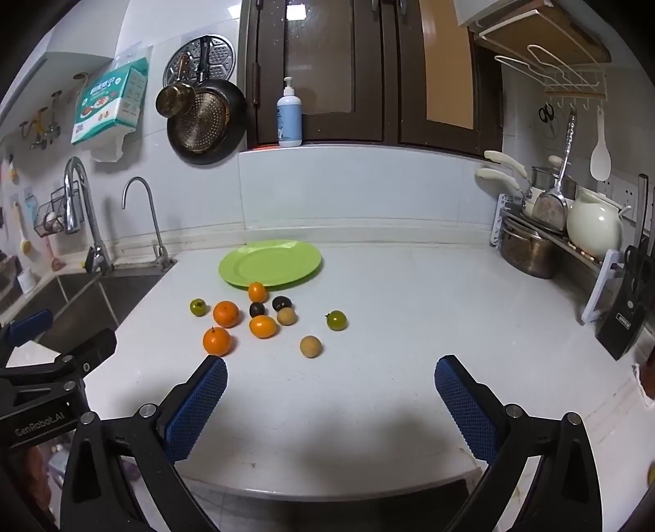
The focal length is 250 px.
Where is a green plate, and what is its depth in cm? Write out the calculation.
Location: (271, 263)
Endpoints: (218, 267), (321, 259)
Apparent span = sqrt((321 - 218)**2 + (267 - 259)**2) = 103 px
Real span ~ 21.5 cm
Depth = focal length * real span / apparent span = 250 * 21.5 / 103 = 52.2 cm
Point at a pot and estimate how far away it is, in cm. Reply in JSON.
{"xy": [531, 253], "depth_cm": 47.2}
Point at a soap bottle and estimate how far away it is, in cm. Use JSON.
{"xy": [290, 106], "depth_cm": 47.5}
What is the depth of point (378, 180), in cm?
57.2
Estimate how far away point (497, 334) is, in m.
0.328
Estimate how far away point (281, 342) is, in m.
0.330
